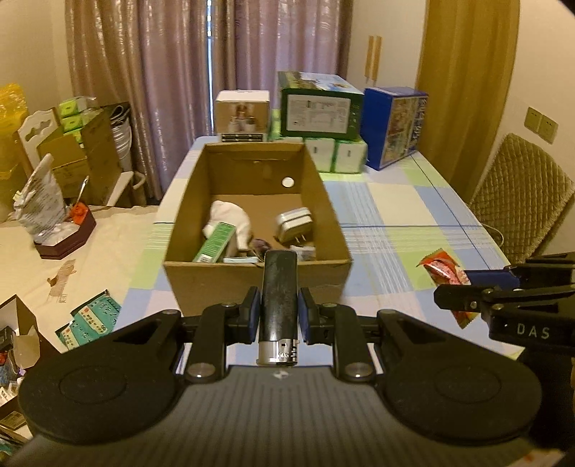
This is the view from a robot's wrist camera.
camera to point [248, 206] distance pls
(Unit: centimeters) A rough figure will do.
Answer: About 57 cm.
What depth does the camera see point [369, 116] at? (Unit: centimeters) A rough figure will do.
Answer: About 67 cm.
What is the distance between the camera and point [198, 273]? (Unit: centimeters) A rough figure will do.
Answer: About 28 cm.
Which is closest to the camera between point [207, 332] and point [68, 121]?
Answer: Point [207, 332].
